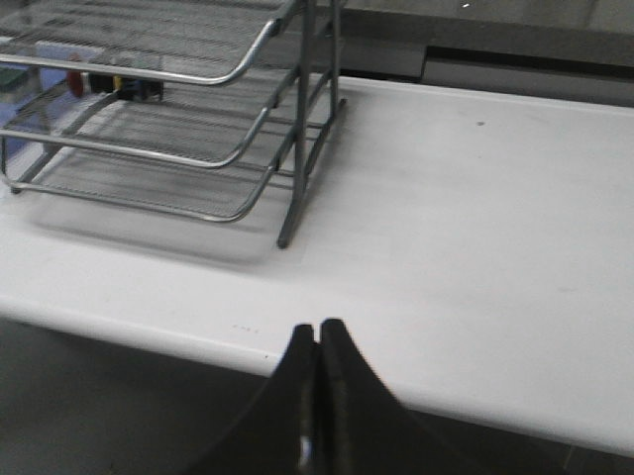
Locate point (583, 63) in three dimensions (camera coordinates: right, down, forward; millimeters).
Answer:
(349, -210, 637)

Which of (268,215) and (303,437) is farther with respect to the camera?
(268,215)

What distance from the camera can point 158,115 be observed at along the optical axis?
0.600m

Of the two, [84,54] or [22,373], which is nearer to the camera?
[84,54]

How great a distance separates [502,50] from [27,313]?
0.610 meters

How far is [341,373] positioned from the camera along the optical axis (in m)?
0.087

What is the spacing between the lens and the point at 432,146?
0.584 meters

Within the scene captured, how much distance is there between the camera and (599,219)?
48.8 centimetres

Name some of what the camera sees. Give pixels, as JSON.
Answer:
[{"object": "button", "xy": [76, 83]}, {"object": "rack", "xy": [189, 130]}]

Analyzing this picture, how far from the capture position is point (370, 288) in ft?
1.361

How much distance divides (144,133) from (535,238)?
1.432 ft

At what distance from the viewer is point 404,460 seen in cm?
6.2

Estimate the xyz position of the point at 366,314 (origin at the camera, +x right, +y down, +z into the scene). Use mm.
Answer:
(42, 71, 395)

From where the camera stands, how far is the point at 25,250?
1.457 ft

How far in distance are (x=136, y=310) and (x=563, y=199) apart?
43.0 cm

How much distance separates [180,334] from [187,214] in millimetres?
101

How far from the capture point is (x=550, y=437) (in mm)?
330

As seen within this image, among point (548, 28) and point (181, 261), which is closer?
point (181, 261)
